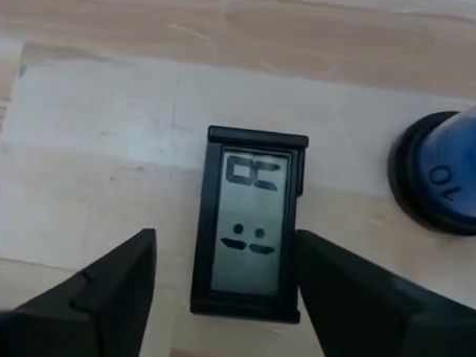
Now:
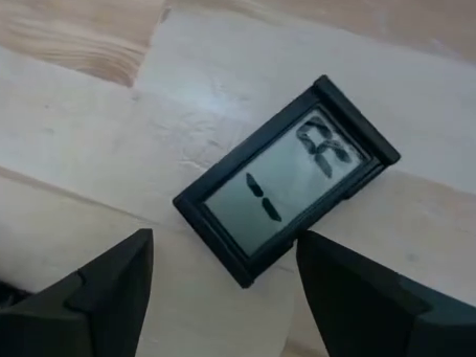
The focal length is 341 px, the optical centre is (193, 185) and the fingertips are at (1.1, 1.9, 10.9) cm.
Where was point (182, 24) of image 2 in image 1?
[38, 76]
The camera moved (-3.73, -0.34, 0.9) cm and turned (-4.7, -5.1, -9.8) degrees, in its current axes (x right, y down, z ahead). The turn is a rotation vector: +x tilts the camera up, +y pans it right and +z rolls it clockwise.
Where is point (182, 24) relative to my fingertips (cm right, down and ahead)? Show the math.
Same point in image 1: (38, 76)
Lens distortion: small
Without the rotation = (38, 76) rotated by (4.7, 5.1, 9.8) degrees = (92, 26)
Shift in x = 92 − 182 = -90 px
Pixels from centre = 92 − 193 = -101 px
Depth = (focal length × move right − pixels from centre × move ahead) ÷ shift = (341 × (-3.73) − (-101) × 0.9) ÷ (-90) = (-1271.93 − (-90.9)) ÷ (-90) = -1181.03 ÷ (-90) = 13.1 cm
Right of the camera = (x − centre x) × depth ÷ focal length = (182 − 193) × 13.1 ÷ 341 = -0.4 cm
Down from the camera = (y − centre y) × depth ÷ focal length = (24 − 185) × 13.1 ÷ 341 = -6.2 cm
From the fingertips = (right, down, depth) − fingertips = (-0.4, -6.2, 13.1) − (1.1, 1.9, 10.9) = (-1.5, -8.1, 2.2) cm
Would closing now pinch that exact spot? no
